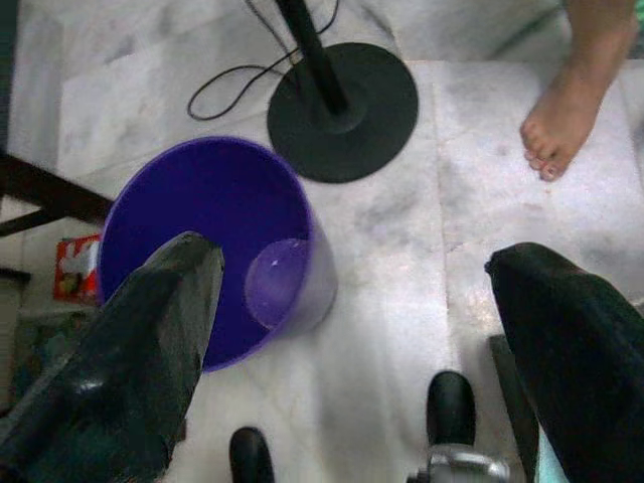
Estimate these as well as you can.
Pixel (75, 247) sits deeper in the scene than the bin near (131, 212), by 26 cm.
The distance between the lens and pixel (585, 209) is 63 cm.
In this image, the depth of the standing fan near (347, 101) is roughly 75 cm.
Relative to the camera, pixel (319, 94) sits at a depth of 70 cm.
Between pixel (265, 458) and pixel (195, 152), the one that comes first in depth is pixel (195, 152).
